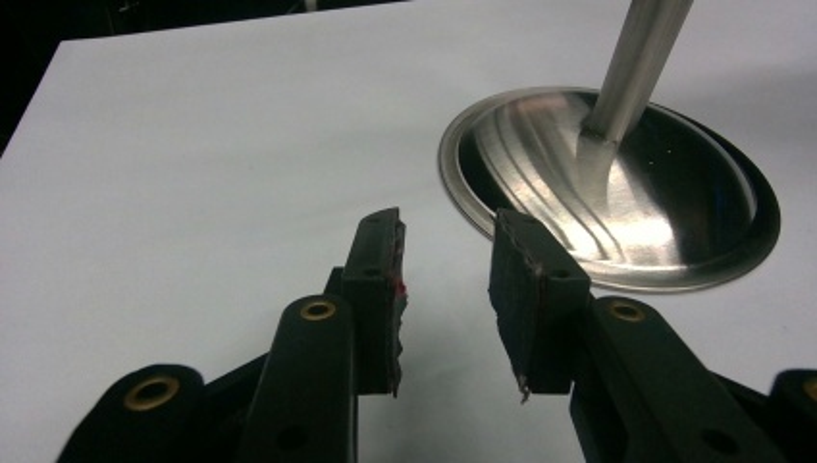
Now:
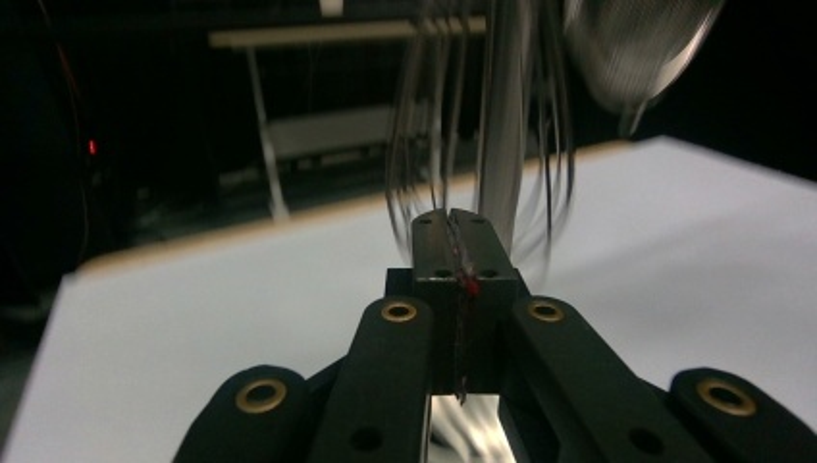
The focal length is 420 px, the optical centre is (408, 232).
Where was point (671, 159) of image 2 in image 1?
out of view
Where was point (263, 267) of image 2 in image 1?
[301, 44]
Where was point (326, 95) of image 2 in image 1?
out of view
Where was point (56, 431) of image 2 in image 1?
[44, 180]
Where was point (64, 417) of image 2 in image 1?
[54, 168]
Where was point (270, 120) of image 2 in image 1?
out of view
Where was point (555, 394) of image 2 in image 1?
on the gripper
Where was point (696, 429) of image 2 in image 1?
on the gripper
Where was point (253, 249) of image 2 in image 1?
[289, 27]
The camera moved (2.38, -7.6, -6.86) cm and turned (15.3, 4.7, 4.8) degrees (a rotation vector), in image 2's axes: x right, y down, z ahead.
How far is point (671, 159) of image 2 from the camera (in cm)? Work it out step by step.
Same point in image 1: out of view, so can't triangulate
Estimated depth ≈ 60.1 cm
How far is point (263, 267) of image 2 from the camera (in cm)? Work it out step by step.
Same point in image 1: (301, 44)
Lens distortion: small
With the camera's turn undone = (301, 44) rotated by (-15.3, -4.7, -4.8) degrees = (263, 174)
Parallax in y = 174 − 267 = -93 px
Pixels from centre = 174 − 232 = -58 px
Depth = (focal length × move down − pixels from centre × move ahead) / parallax = (420 × (-7.6) − (-58) × (-6.86)) / (-93) = (-3192 − 397.88) / (-93) = -3589.88 / (-93) = 38.6 cm
